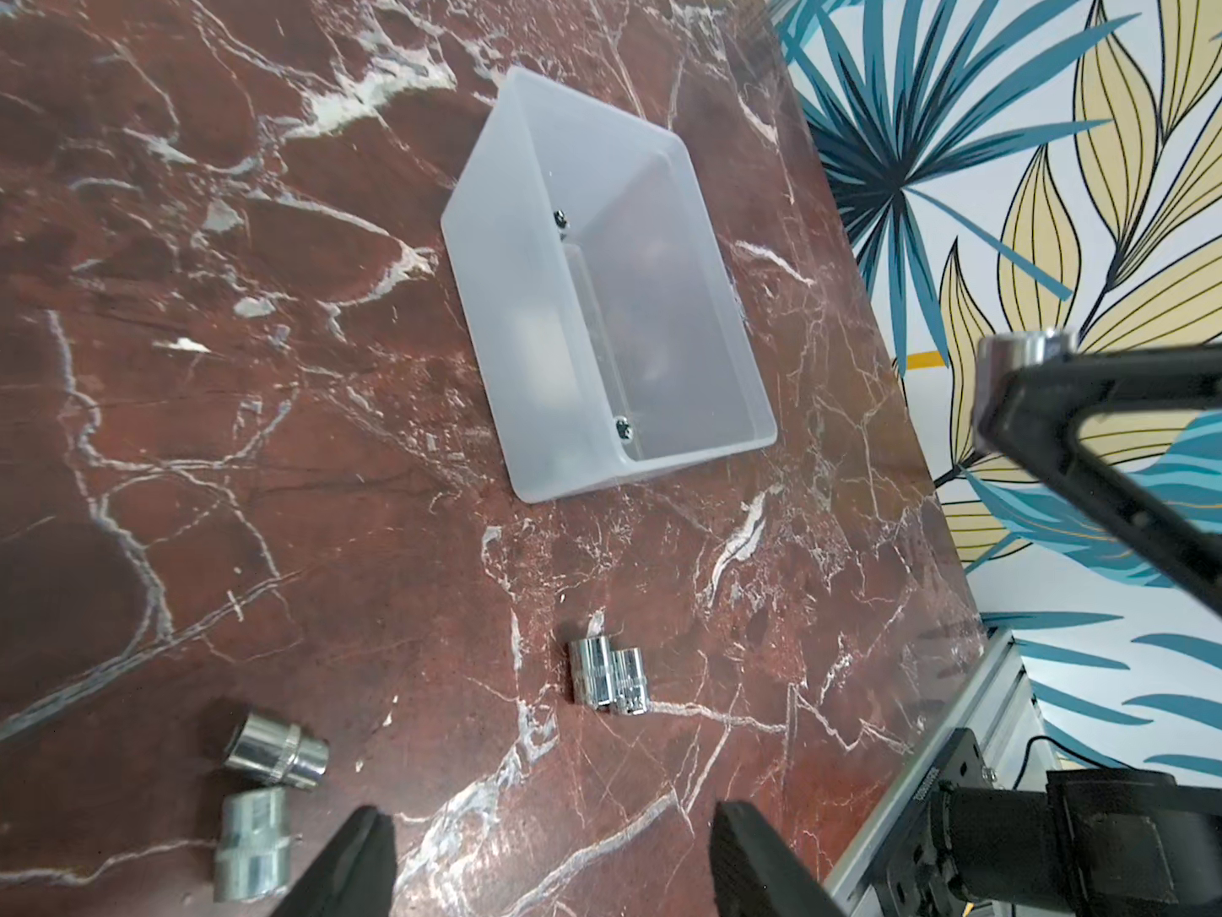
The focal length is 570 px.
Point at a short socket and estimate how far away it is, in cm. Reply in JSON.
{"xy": [275, 751], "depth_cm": 15.6}
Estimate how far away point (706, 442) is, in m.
0.282
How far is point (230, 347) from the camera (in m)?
0.190
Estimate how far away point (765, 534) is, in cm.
36.7
